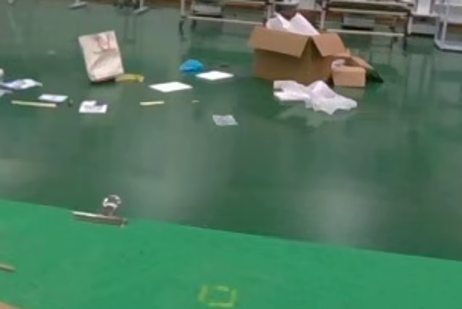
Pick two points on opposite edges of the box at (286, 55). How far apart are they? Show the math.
Physical size ≈ 60.8 cm
Edges: (254, 52), (333, 60)
Size in the image = √((333 − 254)² + (60 − 52)²) = 79 px
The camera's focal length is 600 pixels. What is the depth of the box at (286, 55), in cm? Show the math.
Depth = focal length × physical size / size in the image = 600 × 60.8 / 79 = 461.8 cm
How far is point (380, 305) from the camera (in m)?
0.66
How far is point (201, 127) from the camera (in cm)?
358.1
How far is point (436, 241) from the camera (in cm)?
245.3
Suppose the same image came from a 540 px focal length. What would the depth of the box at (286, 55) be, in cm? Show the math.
Depth = focal length × physical size / size in the image = 540 × 60.8 / 79 = 415.6 cm
